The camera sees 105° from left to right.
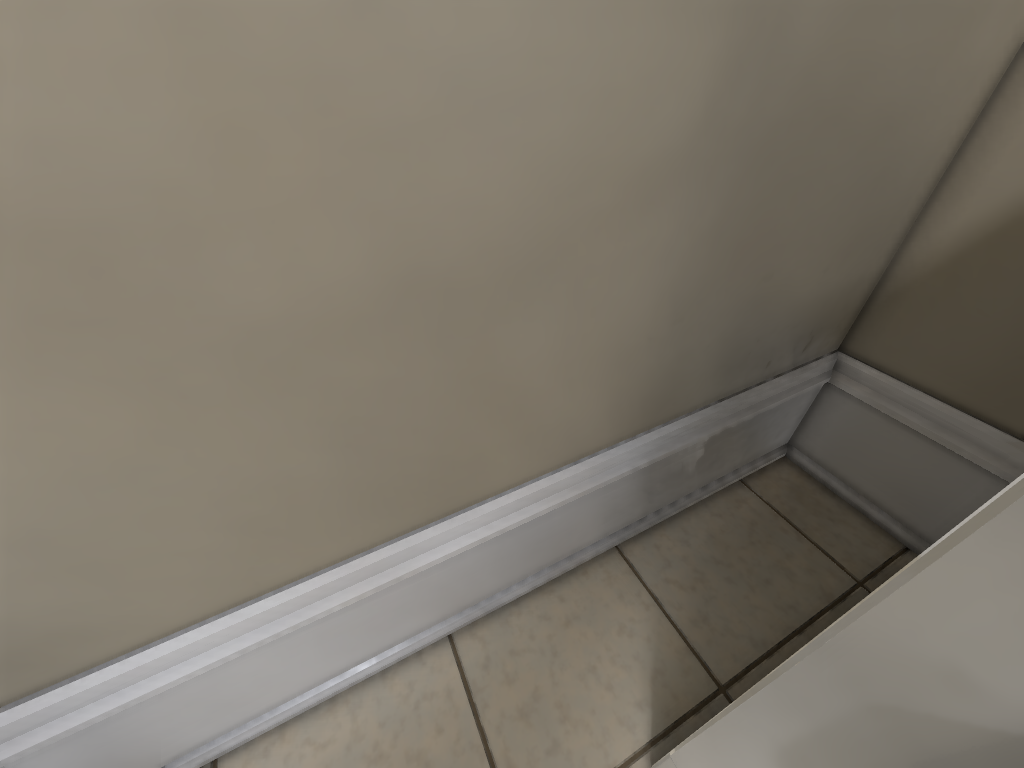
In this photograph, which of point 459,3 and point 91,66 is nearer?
point 91,66

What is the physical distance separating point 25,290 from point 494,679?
0.608m

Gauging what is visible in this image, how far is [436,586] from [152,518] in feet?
1.048

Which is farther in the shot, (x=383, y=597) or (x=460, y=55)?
(x=383, y=597)

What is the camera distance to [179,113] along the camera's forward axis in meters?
0.184

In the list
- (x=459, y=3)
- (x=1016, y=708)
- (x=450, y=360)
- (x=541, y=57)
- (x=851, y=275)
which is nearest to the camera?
(x=1016, y=708)

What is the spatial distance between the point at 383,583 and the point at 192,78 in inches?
17.64

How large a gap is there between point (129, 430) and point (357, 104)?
0.808 ft

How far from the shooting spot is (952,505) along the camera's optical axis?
60.7cm

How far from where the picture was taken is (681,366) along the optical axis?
19.82 inches

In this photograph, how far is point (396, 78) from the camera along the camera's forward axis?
213mm

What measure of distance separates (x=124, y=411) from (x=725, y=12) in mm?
477

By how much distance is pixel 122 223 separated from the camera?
7.75 inches

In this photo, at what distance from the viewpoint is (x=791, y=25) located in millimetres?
300

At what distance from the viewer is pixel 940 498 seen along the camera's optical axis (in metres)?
0.618

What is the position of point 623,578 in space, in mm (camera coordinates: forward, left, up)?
(641, -181, -317)

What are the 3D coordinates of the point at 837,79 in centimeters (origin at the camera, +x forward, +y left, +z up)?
(35.0, -29.0, 27.1)

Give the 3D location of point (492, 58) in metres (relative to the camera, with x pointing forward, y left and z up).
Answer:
(0.227, 0.011, 0.188)

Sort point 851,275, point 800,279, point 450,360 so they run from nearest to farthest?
point 450,360, point 800,279, point 851,275

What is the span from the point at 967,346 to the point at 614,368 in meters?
0.535

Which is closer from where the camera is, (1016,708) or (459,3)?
(1016,708)

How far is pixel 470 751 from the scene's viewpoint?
0.484m

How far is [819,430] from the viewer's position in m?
0.757
